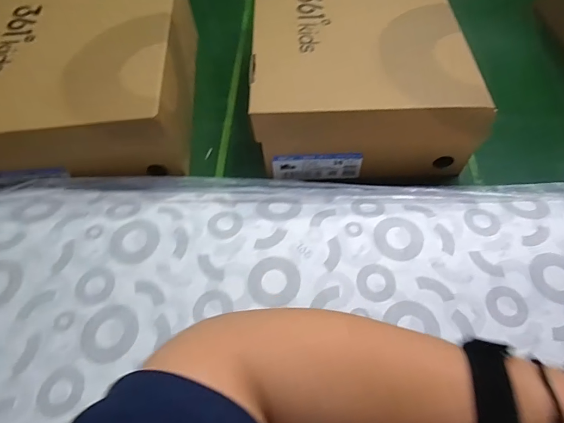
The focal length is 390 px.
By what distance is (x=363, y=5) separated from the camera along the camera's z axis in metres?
0.46

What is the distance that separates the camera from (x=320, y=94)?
42.0cm

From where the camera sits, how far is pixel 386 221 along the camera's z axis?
0.40m

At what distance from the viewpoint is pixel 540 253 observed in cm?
36.2

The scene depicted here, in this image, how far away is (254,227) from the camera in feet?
1.32

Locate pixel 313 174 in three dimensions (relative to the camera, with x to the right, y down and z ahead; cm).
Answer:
(3.9, -4.7, 47.9)

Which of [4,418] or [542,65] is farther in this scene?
[542,65]

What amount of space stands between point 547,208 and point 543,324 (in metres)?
0.13

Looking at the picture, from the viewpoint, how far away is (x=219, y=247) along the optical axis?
1.288ft

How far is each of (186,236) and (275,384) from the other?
0.748ft

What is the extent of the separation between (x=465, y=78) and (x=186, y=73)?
35.8 cm

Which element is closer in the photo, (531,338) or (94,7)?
(531,338)

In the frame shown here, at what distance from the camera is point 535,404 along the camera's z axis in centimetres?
18.9

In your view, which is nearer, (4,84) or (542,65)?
(4,84)

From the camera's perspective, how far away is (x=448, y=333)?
333 millimetres

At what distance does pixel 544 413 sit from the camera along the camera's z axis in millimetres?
186

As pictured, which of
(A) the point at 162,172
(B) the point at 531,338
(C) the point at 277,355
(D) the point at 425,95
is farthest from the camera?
(A) the point at 162,172

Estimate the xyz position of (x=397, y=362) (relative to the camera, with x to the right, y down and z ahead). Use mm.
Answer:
(62, 80, 210)

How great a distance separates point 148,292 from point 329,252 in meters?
0.17

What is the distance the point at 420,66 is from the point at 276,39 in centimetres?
16.5

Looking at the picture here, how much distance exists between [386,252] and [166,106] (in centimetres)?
28.2

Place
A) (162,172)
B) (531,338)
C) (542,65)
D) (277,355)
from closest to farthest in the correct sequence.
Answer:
(277,355), (531,338), (162,172), (542,65)

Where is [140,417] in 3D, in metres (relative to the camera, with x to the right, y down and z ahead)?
(-0.059, 0.086, 0.174)
